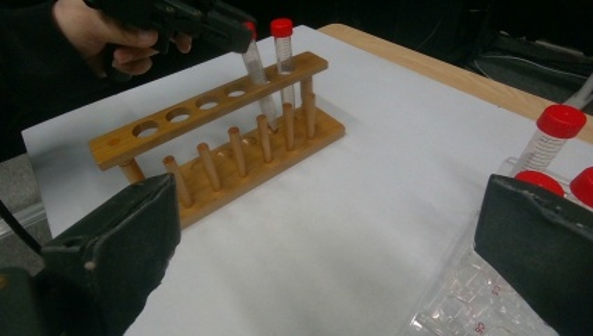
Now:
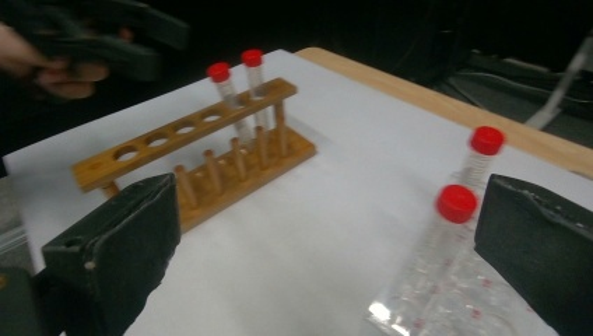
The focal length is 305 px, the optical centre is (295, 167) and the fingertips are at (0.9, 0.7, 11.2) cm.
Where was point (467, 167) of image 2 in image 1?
[530, 152]
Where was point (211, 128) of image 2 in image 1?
[237, 104]
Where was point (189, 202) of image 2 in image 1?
[212, 183]
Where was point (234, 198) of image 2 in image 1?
[258, 180]
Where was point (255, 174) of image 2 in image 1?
[280, 155]
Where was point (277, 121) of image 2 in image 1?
[304, 99]
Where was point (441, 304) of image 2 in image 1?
[502, 305]
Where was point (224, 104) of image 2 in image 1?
[250, 78]
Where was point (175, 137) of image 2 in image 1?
[198, 113]
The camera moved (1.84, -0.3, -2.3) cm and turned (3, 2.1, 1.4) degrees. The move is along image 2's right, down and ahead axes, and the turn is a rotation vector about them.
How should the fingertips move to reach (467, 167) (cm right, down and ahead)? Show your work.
Match in image 1: (530, 152)
Lens distortion: small
Corrected for the turn = (530, 152) rotated by (-3, -2.1, -1.4) degrees = (512, 163)
Shift in x = 512 - 467 = 45 px
Pixels from centre = 512 - 295 = 217 px
Depth = (focal length · move right - pixels from centre · move ahead) / shift = (305 · 1.84 - 217 · (-2.3)) / 45 = (561.2 - (-499.1)) / 45 = 1060.3 / 45 = 23.6 cm
Right of the camera = (x - centre x) · depth / focal length = (467 - 295) · 23.6 / 305 = 13.3 cm
Down from the camera = (y - centre y) · depth / focal length = (167 - 167) · 23.6 / 305 = 0.0 cm
Offset = (right, down, depth) - fingertips = (13.3, 0.0, 23.6) - (0.9, 0.7, 11.2) = (12.4, -0.7, 12.4) cm
Between the fingers? no
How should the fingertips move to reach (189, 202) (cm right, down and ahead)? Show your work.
Match in image 1: (212, 183)
Lens distortion: small
Corrected for the turn = (212, 183) rotated by (-3, -2.1, -1.4) degrees = (200, 202)
Shift in x = 200 - 189 = 11 px
Pixels from centre = 200 - 295 = -95 px
Depth = (focal length · move right - pixels from centre · move ahead) / shift = (305 · 1.84 - (-95) · (-2.3)) / 11 = (561.2 - 218.5) / 11 = 342.7 / 11 = 31.2 cm
Right of the camera = (x - centre x) · depth / focal length = (189 - 295) · 31.2 / 305 = -10.8 cm
Down from the camera = (y - centre y) · depth / focal length = (202 - 167) · 31.2 / 305 = 3.6 cm
Offset = (right, down, depth) - fingertips = (-10.8, 3.6, 31.2) - (0.9, 0.7, 11.2) = (-11.7, 2.9, 20.0) cm
Between the fingers? no
